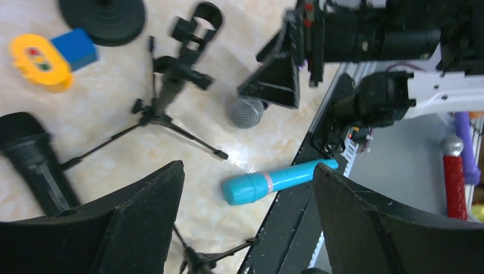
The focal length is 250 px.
Measured against the claw, the black microphone at pixel (25, 148) lies left.
Counting only the direction the gripper points, the black microphone at pixel (25, 148) is ahead of the jaw tips by seven centimetres.
